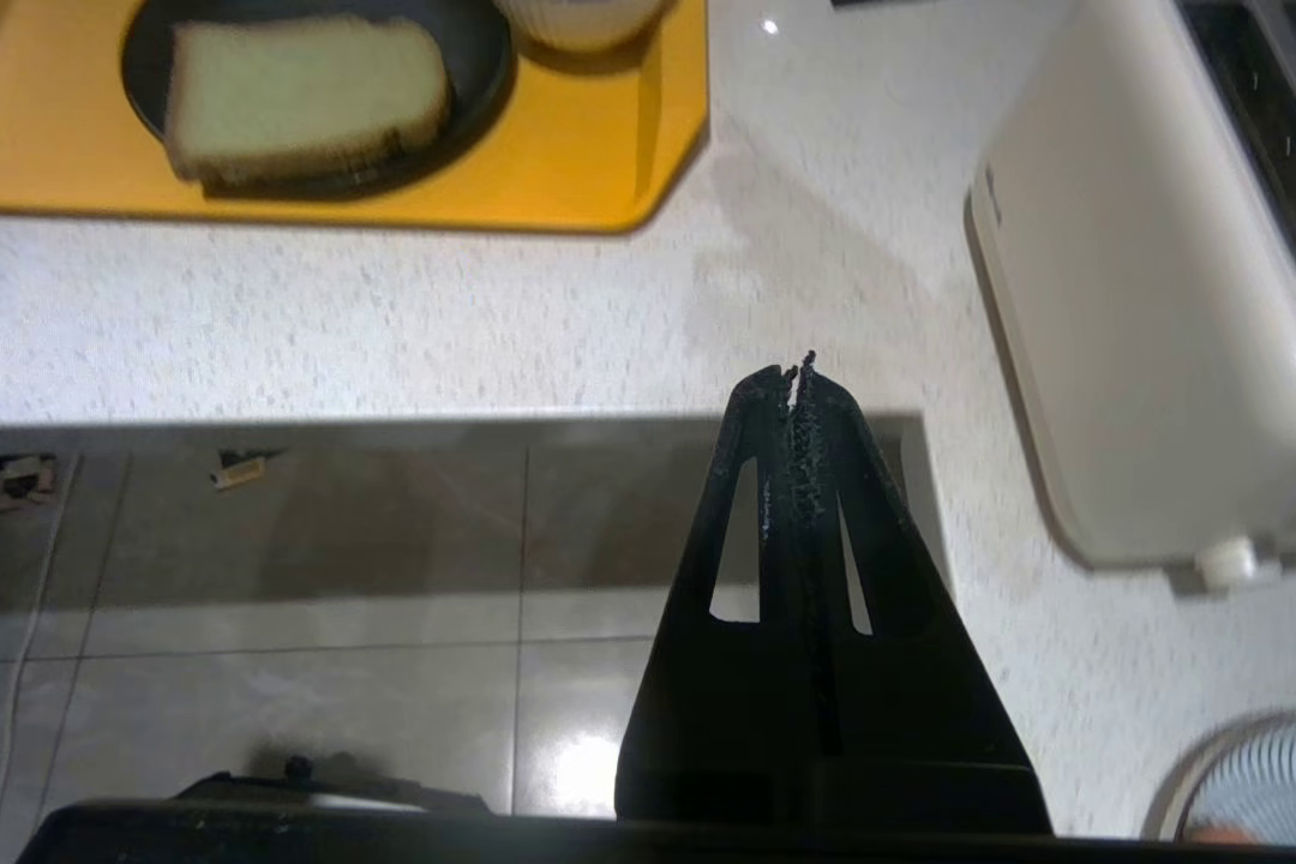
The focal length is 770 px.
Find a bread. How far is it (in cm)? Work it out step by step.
Position in the image: (307, 97)
Edges: (168, 106), (451, 93)
Size in pixels = √((451 − 168)² + (106 − 93)²) = 283 px
Physical size ≈ 13.5 cm
Distance from the camera = focal length × physical size ÷ size in pixels = 770 × 13.5 ÷ 283 = 36.7 cm
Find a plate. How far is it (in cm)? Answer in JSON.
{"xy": [148, 64], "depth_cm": 40.8}
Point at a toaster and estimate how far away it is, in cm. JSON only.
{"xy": [1224, 199], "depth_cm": 25.4}
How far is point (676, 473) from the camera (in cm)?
127.4
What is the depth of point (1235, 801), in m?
0.322
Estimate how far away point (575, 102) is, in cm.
44.7
